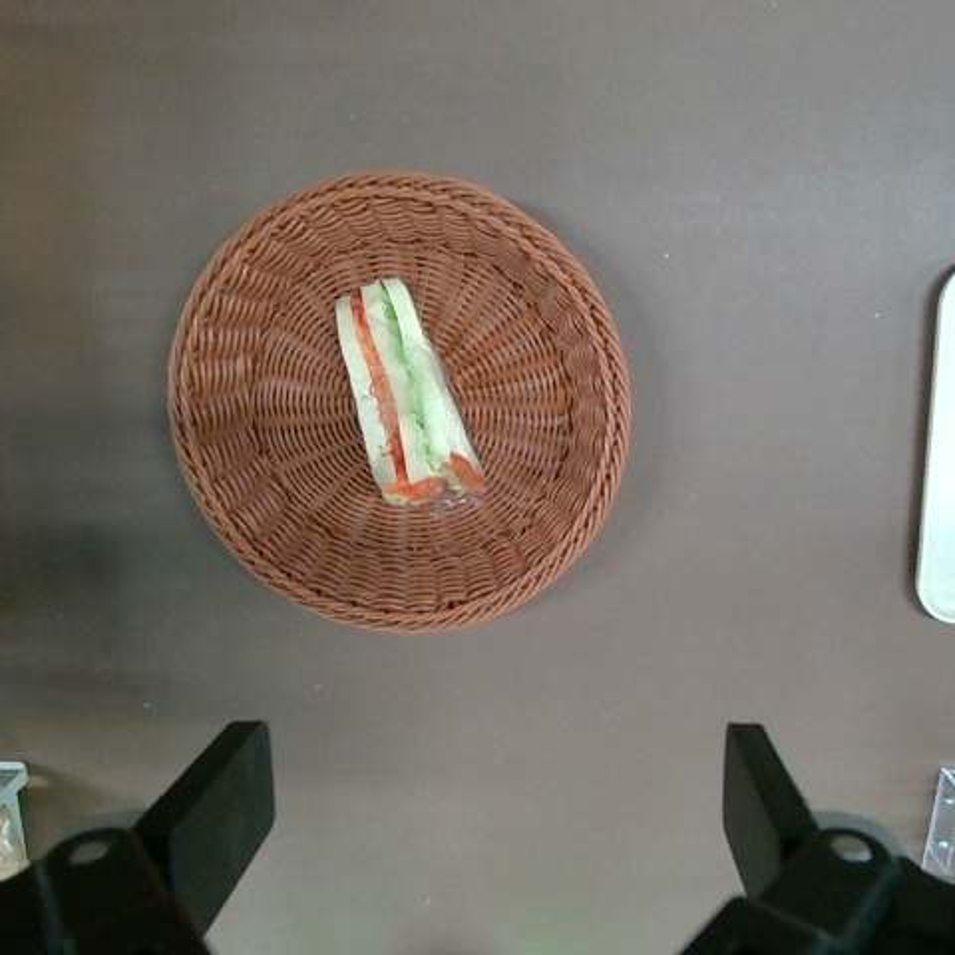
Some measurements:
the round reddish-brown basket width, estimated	0.293 metres
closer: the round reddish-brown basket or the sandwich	The sandwich
